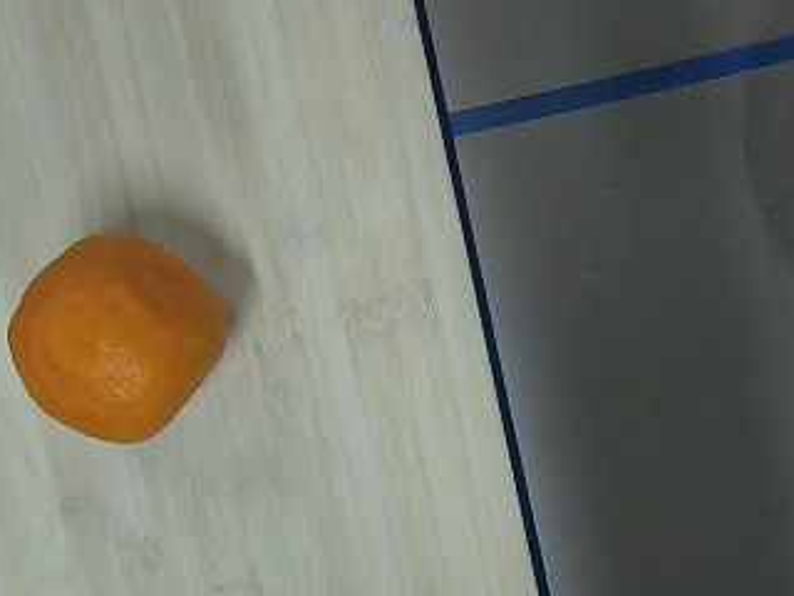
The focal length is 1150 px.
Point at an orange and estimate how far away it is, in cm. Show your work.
Pixel: (117, 326)
Edges: (50, 415), (175, 258)
Size in pixels = √((175 - 50)² + (415 - 258)²) = 201 px
True size ≈ 7.3 cm
Depth = focal length · true size / size in pixels = 1150 · 7.3 / 201 = 41.8 cm
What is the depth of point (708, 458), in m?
0.49
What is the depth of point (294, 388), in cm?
48.1
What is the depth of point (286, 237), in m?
0.47
